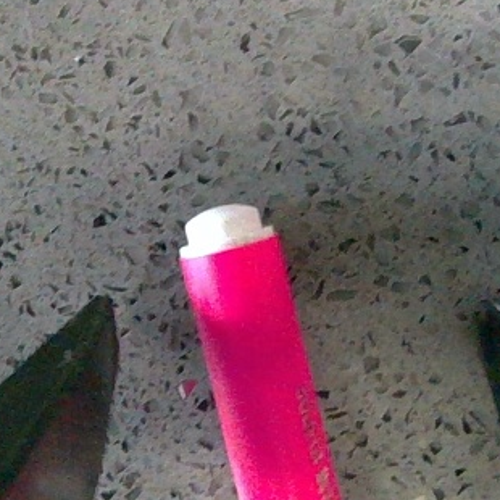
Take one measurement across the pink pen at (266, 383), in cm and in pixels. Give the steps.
Real size ≈ 1.4 cm
Edges: (215, 396), (309, 373)
Apparent size = sqrt((309 - 215)^2 + (396 - 373)^2) = 97 px
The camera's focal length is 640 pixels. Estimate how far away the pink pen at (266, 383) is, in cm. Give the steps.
Depth = focal length * real size / apparent size = 640 * 1.4 / 97 = 9.2 cm
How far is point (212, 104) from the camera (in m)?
0.104
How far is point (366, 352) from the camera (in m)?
0.101
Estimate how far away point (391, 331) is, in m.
0.101
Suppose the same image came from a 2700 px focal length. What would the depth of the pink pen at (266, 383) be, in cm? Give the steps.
Depth = focal length * real size / apparent size = 2700 * 1.4 / 97 = 39.0 cm
